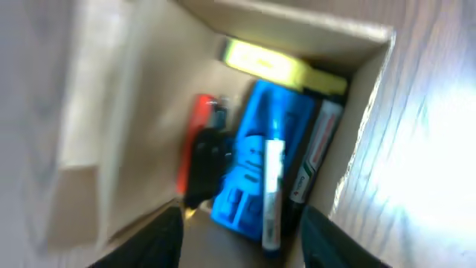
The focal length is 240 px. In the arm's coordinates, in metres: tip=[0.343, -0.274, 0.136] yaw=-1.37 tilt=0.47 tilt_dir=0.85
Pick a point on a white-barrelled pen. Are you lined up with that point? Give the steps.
White-barrelled pen: pixel (273, 189)
Spot straight below the gripper: (277, 165)
Error right in the picture ≈ -0.003 m
Error up in the picture ≈ -0.021 m
Picture right, in the arm's axes = (cos(yaw), sin(yaw)) = (cos(-1.37), sin(-1.37)) = (0.199, -0.980)
Picture up, in the arm's axes = (-sin(yaw), cos(yaw)) = (0.980, 0.199)
Move = error right × picture right + error up × picture up = -0.003 × (0.199, -0.980) + (-0.021) × (0.980, 0.199) = (-0.021, -0.001) m
Goal = tip + move = (0.343, -0.274) + (-0.021, -0.001) = (0.322, -0.275) m
Length of the move = √((-0.021)² + (-0.001)²) = 0.021 m
Lined up (within 0.02 m)? 0.021 ≥ 0.02, so no
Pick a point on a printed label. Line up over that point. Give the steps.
Printed label: pixel (316, 152)
Spot straight below the gripper: (277, 165)
Error right in the picture ≈ 0.030 m
Error up in the picture ≈ 0.010 m
Picture right, in the arm's axes = (cos(yaw), sin(yaw)) = (cos(-1.37), sin(-1.37)) = (0.199, -0.980)
Picture up, in the arm's axes = (-sin(yaw), cos(yaw)) = (0.980, 0.199)
Move = error right × picture right + error up × picture up = 0.030 × (0.199, -0.980) + 0.010 × (0.980, 0.199) = (0.016, -0.027) m
Goal = tip + move = (0.343, -0.274) + (0.016, -0.027) = (0.359, -0.301) m
Length of the move = √(0.016² + (-0.027)²) = 0.031 m
Lined up already (within 0.02 m)? 0.031 ≥ 0.02, so no
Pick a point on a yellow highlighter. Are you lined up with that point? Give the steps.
Yellow highlighter: pixel (276, 63)
Spot straight below the gripper: (277, 165)
Error right in the picture ≈ -0.006 m
Error up in the picture ≈ 0.086 m
Picture right, in the arm's axes = (cos(yaw), sin(yaw)) = (cos(-1.37), sin(-1.37)) = (0.199, -0.980)
Picture up, in the arm's axes = (-sin(yaw), cos(yaw)) = (0.980, 0.199)
Move = error right × picture right + error up × picture up = -0.006 × (0.199, -0.980) + 0.086 × (0.980, 0.199) = (0.083, 0.023) m
Goal = tip + move = (0.343, -0.274) + (0.083, 0.023) = (0.426, -0.251) m
Length of the move = √(0.083² + 0.023²) = 0.086 m
Lined up (within 0.02 m)? 0.086 ≥ 0.02, so no
